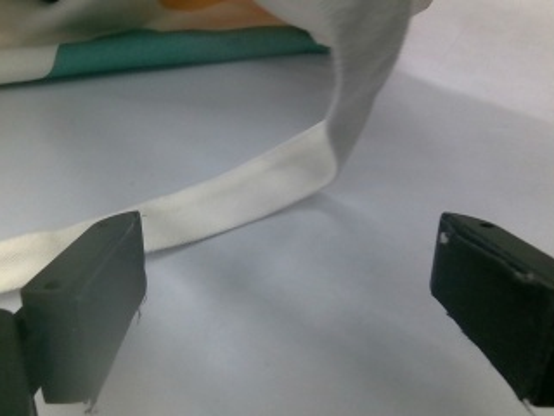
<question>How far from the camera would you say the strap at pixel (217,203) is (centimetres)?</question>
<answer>Maybe 15.3 centimetres.</answer>
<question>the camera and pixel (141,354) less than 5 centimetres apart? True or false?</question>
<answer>False</answer>
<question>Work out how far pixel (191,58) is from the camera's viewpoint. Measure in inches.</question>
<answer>Roughly 8.2 inches from the viewpoint.</answer>
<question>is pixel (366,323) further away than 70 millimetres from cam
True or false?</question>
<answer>True</answer>
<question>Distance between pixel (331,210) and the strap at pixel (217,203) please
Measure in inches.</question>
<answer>Around 1.8 inches.</answer>
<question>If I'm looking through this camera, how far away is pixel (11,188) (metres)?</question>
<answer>Roughly 0.154 metres from the viewpoint.</answer>
